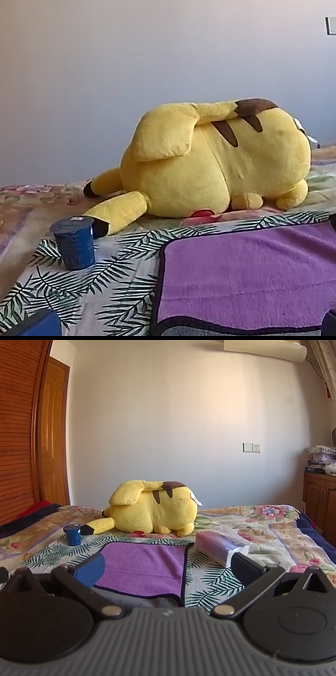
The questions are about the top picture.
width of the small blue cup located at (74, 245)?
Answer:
56 mm
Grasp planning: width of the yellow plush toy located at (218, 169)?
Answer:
224 mm
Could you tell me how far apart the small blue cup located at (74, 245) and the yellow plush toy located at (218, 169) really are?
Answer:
331 mm
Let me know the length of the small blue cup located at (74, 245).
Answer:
80 mm
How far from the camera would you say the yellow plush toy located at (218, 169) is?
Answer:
781 mm
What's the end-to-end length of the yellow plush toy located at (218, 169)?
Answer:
388 mm
